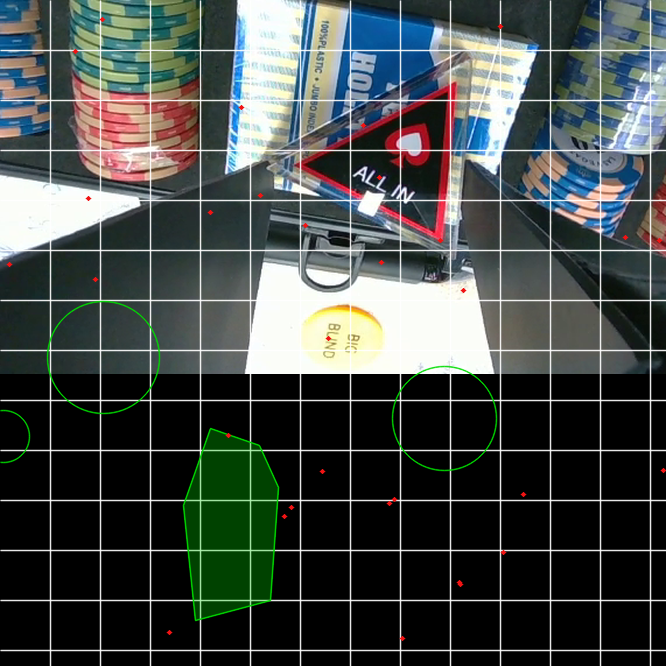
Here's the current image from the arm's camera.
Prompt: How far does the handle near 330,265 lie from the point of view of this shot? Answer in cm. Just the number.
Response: 21.8

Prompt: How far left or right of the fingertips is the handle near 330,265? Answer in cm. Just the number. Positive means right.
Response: -1.7

